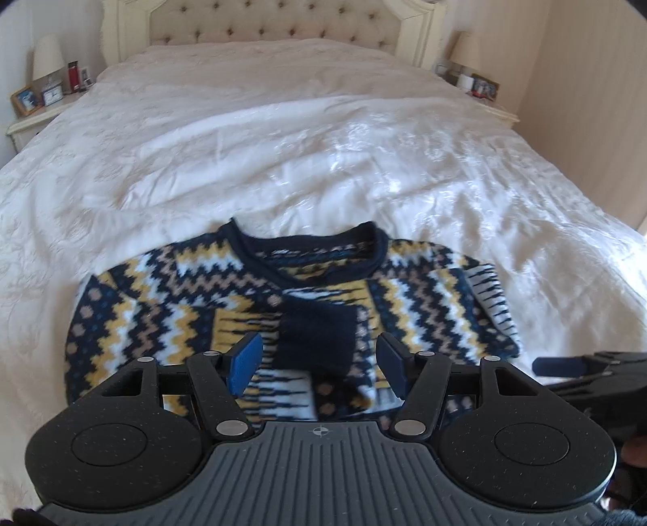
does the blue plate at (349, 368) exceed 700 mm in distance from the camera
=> not in this picture
Depth to the point at (135, 206), please. Report lengths in mm. A rough figure will do. Leave out the unit.
=> 340
Point to the cream bedspread, then give the depth in mm.
=> (324, 142), 506 mm
Are the camera and the small knitted sweater at (169, 300) more than 590 mm apart?
=> no
Is there a tufted headboard in this image?
=> yes
If I'm looking through this camera, how far away is the point at (421, 215)? Report lengths in mm. A rough figure will do. Leave out the unit.
=> 404
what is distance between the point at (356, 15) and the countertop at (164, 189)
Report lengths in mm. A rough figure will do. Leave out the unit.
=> countertop not found
